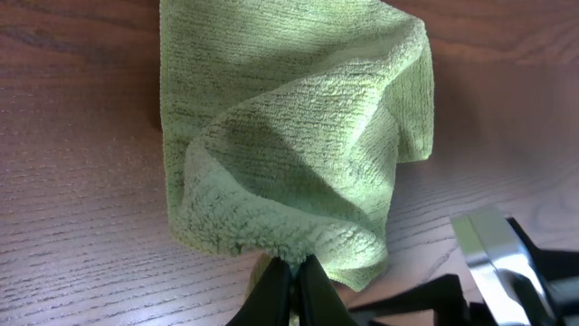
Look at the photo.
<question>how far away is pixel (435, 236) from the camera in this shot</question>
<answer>Roughly 292 mm.</answer>
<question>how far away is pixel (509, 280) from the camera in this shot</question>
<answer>Roughly 116 mm.</answer>
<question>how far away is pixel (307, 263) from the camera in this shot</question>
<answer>Roughly 85 mm.</answer>
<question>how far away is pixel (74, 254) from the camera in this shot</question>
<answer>Roughly 157 mm.</answer>
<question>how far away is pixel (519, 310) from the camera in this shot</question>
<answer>Roughly 118 mm.</answer>
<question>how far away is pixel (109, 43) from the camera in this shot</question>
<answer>Roughly 161 mm.</answer>
